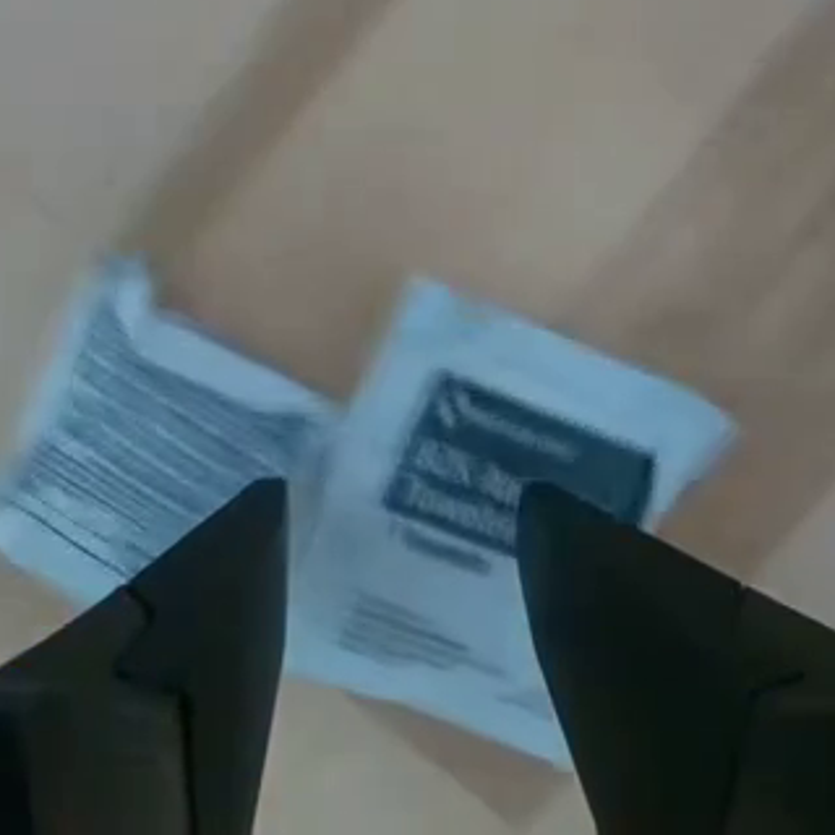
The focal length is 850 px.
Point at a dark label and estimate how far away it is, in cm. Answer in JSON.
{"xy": [489, 444], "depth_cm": 11.5}
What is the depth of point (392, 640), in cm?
11.8
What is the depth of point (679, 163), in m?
0.114
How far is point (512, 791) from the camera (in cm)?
12.1
